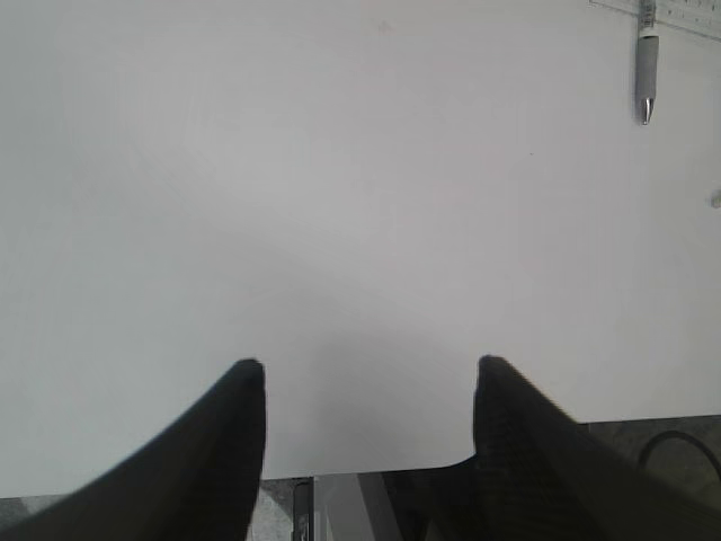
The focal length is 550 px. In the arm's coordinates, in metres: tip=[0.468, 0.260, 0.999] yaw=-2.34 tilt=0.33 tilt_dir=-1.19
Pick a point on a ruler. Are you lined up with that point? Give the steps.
Ruler: at (692, 17)
Spot straight below the gripper: (315, 276)
Error right in the picture ≈ 0.247 m
Error up in the picture ≈ 0.171 m
Picture right, in the arm's axes = (cos(yaw), sin(yaw)) = (cos(-2.34), sin(-2.34)) = (-0.696, -0.718)
Picture up, in the arm's axes = (-sin(yaw), cos(yaw)) = (0.718, -0.696)
Move = error right · picture right + error up · picture up = 0.247 · (-0.696, -0.718) + 0.171 · (0.718, -0.696) = (-0.049, -0.296) m
Goal = tip + move = (0.468, 0.260) + (-0.049, -0.296) = (0.419, -0.036) m
Distance to move = √((-0.049)² + (-0.296)²) = 0.300 m
Lined up (within 0.02 m)? 0.300 ≥ 0.02, so no
